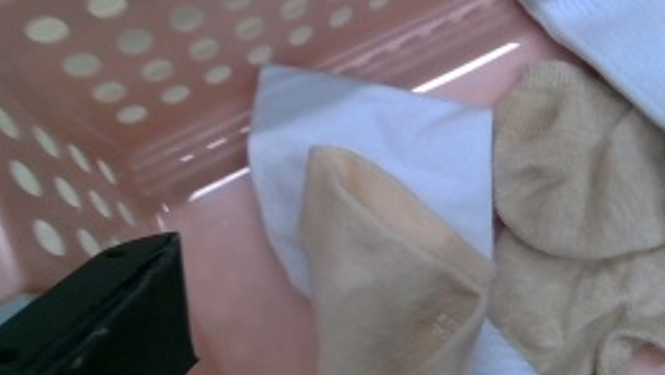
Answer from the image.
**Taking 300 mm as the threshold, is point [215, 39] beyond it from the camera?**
no

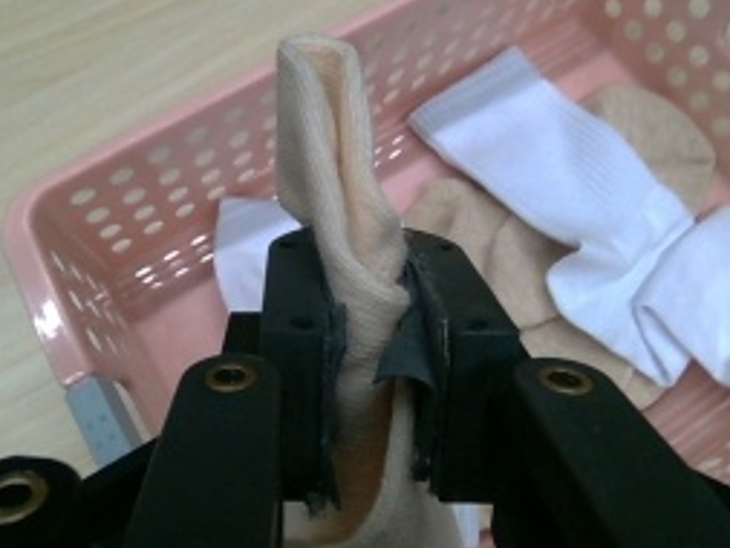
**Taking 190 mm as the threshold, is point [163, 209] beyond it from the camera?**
yes

